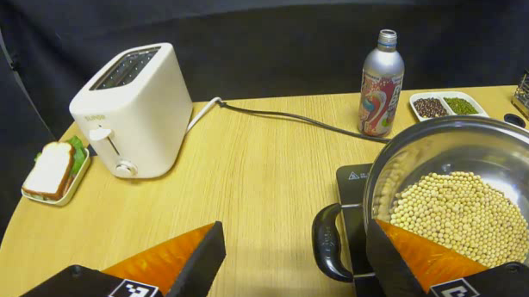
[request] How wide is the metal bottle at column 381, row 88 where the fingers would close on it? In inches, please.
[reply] 2 in
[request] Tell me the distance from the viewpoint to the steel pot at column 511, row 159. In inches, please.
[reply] 10 in
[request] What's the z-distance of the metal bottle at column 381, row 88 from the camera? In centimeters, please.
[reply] 36 cm
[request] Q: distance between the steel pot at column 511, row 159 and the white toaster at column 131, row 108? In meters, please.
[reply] 0.47 m
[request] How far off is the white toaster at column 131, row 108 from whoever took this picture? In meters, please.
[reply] 0.28 m
